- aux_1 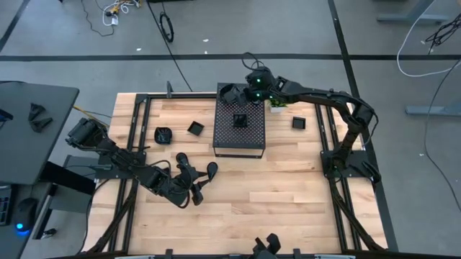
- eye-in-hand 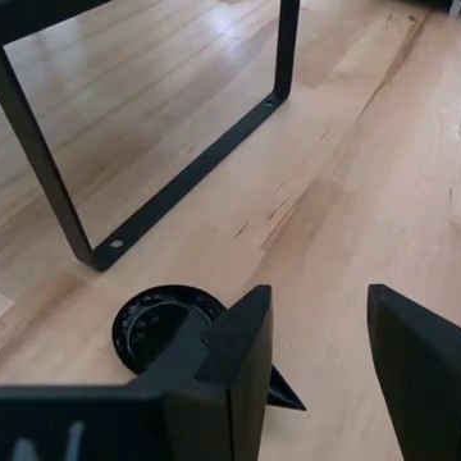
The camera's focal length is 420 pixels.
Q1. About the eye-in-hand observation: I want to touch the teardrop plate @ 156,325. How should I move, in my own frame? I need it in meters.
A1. Left: 0.071 m, down: 0.052 m, forward: 0.073 m

